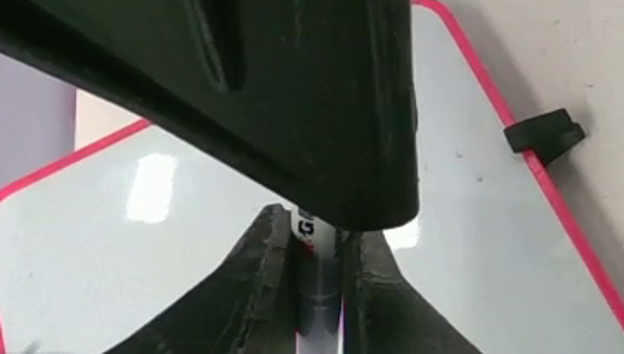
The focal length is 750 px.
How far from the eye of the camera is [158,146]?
400 mm

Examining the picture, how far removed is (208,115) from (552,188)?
271mm

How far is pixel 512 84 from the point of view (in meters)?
0.389

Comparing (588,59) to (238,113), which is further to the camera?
(588,59)

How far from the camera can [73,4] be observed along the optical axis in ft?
0.288

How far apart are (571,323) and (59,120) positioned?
1.704 feet

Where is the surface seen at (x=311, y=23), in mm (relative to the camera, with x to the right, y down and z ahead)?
(0, -18, 87)

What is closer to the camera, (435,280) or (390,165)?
(390,165)

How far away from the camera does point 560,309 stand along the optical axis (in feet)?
1.048

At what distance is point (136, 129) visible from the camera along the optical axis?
0.409 metres

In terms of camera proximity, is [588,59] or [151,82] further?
[588,59]

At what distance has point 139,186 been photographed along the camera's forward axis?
0.394m

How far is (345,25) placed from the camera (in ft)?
0.285

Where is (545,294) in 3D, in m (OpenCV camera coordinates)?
(0.102, 0.051, 0.324)

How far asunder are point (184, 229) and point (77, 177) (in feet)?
0.237

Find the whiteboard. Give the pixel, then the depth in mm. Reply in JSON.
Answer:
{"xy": [137, 238], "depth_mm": 384}

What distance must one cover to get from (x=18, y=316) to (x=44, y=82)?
13.87 inches

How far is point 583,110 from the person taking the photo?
36.1 cm
